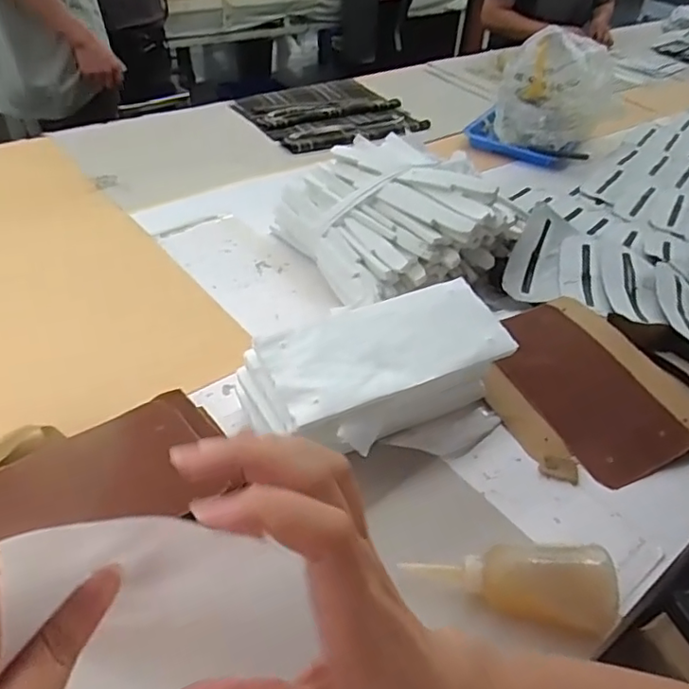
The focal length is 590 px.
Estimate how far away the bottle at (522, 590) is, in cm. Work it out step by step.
Edges: (398, 567), (616, 574)
Real span ≈ 18.1 cm
Span in pixels = √((616 − 398)² + (574 − 567)²) = 218 px
Depth = focal length × real span / span in pixels = 590 × 18.1 / 218 = 49.0 cm
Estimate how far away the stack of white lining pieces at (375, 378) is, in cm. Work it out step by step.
Edges: (247, 420), (505, 329)
Real span ≈ 29.1 cm
Span in pixels = √((505 − 247)² + (420 − 329)²) = 274 px
Depth = focal length × real span / span in pixels = 590 × 29.1 / 274 = 62.7 cm
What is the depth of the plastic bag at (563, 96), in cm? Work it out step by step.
Edges: (555, 26), (555, 150)
Real span ≈ 25.5 cm
Span in pixels = 150 − 26 = 124 px
Depth = focal length × real span / span in pixels = 590 × 25.5 / 124 = 121.3 cm
